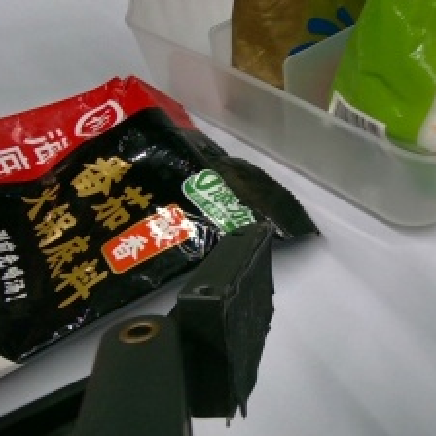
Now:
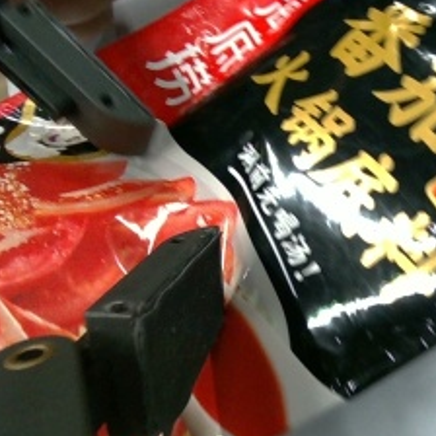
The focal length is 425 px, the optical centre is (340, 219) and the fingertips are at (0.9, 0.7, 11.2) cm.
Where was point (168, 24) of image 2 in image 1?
out of view
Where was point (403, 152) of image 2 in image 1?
[96, 232]
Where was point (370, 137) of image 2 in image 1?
[82, 228]
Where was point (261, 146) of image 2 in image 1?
[13, 233]
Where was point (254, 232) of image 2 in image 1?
out of view
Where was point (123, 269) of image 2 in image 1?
out of view
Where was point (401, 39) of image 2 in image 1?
[113, 178]
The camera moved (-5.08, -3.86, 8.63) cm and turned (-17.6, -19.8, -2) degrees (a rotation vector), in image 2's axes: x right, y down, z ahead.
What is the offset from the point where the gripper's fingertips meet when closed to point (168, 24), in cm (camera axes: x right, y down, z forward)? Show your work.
Same point in image 1: out of view, so can't triangulate
Estimated depth ≈ 13.6 cm
Right of the camera = (x - centre x) * depth / focal length = (168 - 340) * 13.6 / 425 = -5.5 cm
Down from the camera = (y - centre y) * depth / focal length = (24 - 219) * 13.6 / 425 = -6.2 cm
From the fingertips = (right, down, depth) - fingertips = (-5.5, -6.2, 13.6) - (0.9, 0.7, 11.2) = (-6.4, -6.9, 2.4) cm
Between the fingers? no
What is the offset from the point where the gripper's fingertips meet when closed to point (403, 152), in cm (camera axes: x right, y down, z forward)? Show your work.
Same point in image 1: (96, 232)
Lens distortion: small
Corrected for the turn = (96, 232) rotated by (17.6, 19.8, 2) degrees = (262, 98)
Disparity in x = 262 - 403 = -141 px
Pixels from centre = 262 - 340 = -78 px
Depth = (focal length * move right - pixels from centre * move ahead) / disparity = (425 * (-5.08) - (-78) * 8.63) / (-141) = (-2159 - (-673.14)) / (-141) = -1485.86 / (-141) = 10.5 cm
Right of the camera = (x - centre x) * depth / focal length = (403 - 340) * 10.5 / 425 = 1.6 cm
Down from the camera = (y - centre y) * depth / focal length = (152 - 219) * 10.5 / 425 = -1.7 cm
From the fingertips = (right, down, depth) - fingertips = (1.6, -1.7, 10.5) - (0.9, 0.7, 11.2) = (0.7, -2.4, -0.7) cm
Between the fingers? no
